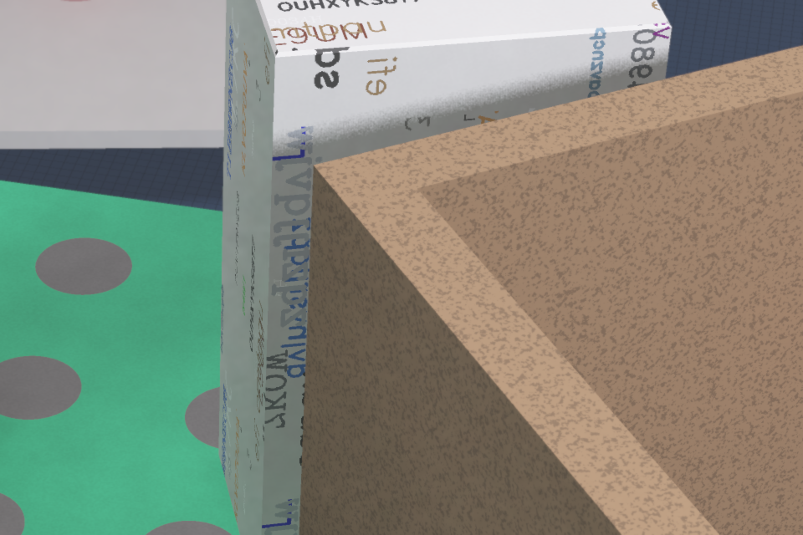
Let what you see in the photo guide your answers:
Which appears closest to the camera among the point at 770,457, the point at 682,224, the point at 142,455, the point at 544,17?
the point at 682,224

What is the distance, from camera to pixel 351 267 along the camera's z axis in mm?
486

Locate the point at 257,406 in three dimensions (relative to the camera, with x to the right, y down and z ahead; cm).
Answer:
(-3.5, 3.3, 69.3)

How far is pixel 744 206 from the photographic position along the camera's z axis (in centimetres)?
52.6

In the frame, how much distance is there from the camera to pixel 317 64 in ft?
2.058

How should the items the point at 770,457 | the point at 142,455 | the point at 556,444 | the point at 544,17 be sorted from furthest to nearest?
the point at 142,455 > the point at 544,17 > the point at 770,457 > the point at 556,444

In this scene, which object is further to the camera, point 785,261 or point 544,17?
point 544,17

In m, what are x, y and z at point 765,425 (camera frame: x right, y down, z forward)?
(0.071, 0.031, 0.565)

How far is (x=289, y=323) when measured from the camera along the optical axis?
26.31 inches

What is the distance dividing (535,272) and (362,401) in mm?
41

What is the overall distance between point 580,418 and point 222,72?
55.24 inches

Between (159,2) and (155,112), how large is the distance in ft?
0.431

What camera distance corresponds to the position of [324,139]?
63.9 centimetres

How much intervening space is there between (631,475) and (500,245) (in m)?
0.084

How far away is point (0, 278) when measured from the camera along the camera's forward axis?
825 mm

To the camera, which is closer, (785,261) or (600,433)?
(600,433)

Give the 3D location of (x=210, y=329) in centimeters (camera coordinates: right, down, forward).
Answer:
(-5.4, 1.7, 81.1)

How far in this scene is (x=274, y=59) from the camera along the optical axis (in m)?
0.625

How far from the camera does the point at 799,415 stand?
568mm

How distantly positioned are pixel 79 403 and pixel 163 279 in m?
0.061

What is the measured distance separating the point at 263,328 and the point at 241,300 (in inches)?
1.21

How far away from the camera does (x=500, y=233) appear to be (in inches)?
19.74

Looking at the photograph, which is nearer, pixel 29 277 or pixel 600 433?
pixel 600 433
